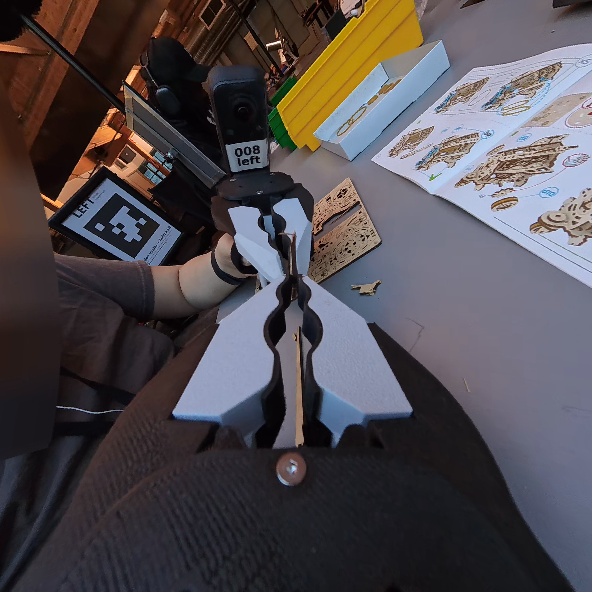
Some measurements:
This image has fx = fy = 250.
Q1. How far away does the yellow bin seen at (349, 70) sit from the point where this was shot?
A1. about 18.3 inches

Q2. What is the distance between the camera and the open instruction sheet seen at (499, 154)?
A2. about 7.4 inches

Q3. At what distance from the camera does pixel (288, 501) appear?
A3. about 1.8 inches

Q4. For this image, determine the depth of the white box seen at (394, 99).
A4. about 13.6 inches

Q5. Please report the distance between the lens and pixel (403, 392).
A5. about 2.7 inches

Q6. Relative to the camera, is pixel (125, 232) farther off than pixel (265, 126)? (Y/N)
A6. Y

